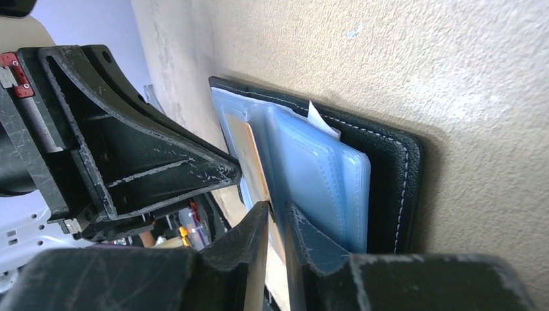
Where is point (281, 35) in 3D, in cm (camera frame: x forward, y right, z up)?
(12.0, 0.3, 5.0)

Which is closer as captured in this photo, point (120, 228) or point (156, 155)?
point (156, 155)

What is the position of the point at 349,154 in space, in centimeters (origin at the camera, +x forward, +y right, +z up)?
(8.8, 2.3, 0.0)

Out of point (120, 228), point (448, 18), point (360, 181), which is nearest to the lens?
point (448, 18)

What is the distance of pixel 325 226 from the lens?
4.44 inches

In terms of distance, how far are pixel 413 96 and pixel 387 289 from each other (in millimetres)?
58

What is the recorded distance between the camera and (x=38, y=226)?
13.49 inches

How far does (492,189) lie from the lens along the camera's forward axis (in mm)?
63

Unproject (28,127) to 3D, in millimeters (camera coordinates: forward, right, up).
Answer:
(141, -121, 14)

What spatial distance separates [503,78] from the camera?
5.6 cm

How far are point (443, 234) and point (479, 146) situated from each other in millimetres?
28

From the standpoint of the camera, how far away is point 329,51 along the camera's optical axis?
0.097 metres

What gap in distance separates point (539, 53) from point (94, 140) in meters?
0.185

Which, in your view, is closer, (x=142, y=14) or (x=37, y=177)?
(x=37, y=177)

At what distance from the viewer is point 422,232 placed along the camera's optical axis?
0.084m

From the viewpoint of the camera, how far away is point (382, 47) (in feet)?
0.256

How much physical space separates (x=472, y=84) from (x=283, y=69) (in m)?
0.079

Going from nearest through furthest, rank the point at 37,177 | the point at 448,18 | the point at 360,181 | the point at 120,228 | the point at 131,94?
1. the point at 448,18
2. the point at 360,181
3. the point at 37,177
4. the point at 131,94
5. the point at 120,228

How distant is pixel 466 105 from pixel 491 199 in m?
0.022

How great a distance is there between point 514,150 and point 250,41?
12.1 cm

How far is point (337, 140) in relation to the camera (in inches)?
3.78

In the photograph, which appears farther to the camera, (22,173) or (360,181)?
(22,173)

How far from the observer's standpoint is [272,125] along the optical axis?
129 millimetres
